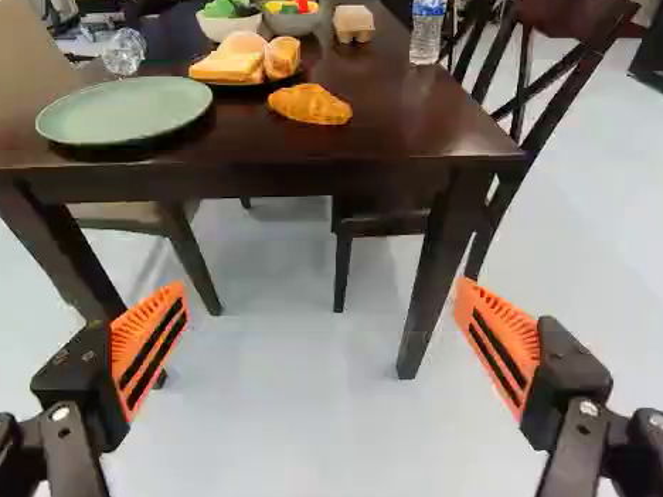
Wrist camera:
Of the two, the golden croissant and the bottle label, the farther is the bottle label.
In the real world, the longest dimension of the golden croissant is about 133 millimetres.
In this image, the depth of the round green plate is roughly 551 millimetres.
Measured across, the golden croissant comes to 65 millimetres.
